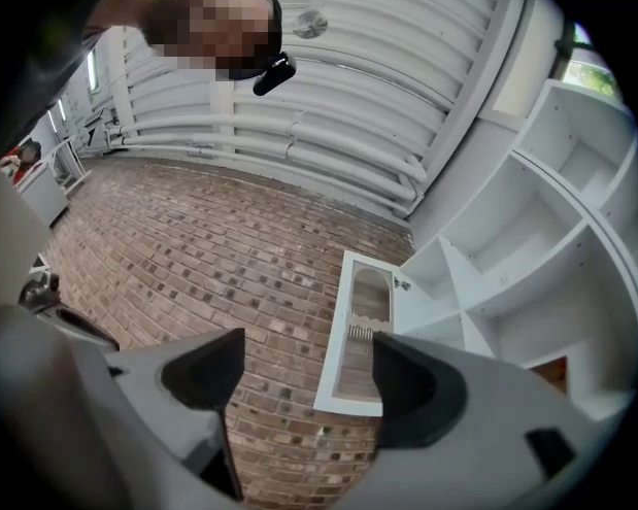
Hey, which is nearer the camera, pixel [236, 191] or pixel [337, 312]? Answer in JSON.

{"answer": "pixel [337, 312]"}

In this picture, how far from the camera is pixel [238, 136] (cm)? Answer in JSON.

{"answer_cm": 95.1}

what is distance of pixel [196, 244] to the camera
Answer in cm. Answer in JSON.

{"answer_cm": 68.7}

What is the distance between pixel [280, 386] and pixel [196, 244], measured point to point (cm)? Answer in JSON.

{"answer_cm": 77.6}

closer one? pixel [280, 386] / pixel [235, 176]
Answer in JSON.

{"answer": "pixel [280, 386]"}

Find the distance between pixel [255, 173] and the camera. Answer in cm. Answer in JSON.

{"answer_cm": 119.9}

